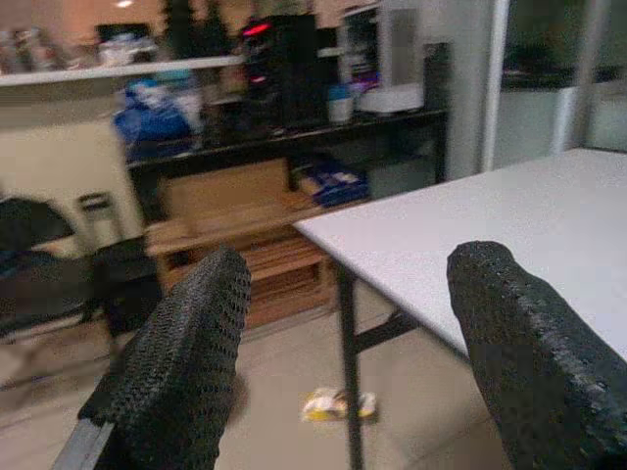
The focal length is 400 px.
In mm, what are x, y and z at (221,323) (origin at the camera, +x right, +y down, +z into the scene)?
(-19, 18, 79)

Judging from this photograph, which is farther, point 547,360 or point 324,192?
point 324,192

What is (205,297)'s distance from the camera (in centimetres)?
7.6

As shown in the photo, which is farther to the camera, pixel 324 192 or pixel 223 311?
pixel 324 192

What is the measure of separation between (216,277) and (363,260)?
43.3 cm

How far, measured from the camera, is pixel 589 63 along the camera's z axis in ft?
4.769

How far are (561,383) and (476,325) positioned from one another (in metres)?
0.026

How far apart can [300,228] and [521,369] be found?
0.579 m

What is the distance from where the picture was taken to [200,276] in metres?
0.083

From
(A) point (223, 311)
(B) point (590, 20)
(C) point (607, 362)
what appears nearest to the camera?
(C) point (607, 362)

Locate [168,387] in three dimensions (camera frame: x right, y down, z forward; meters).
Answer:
(-0.022, 0.023, 0.060)

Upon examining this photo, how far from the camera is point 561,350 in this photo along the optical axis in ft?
0.200

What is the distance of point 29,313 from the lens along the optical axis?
1.003 meters

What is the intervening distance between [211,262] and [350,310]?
2.101ft

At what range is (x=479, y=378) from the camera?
9.3 cm

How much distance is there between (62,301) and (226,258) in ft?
3.807

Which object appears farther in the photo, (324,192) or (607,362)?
(324,192)

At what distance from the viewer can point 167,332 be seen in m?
0.067

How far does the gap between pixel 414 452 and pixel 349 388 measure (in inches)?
12.22

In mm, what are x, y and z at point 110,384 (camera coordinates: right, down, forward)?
(-32, 23, 61)

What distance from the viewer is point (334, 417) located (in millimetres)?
1030

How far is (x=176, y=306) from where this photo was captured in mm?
73

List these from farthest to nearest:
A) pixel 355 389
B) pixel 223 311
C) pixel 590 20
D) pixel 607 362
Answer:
pixel 590 20
pixel 355 389
pixel 223 311
pixel 607 362
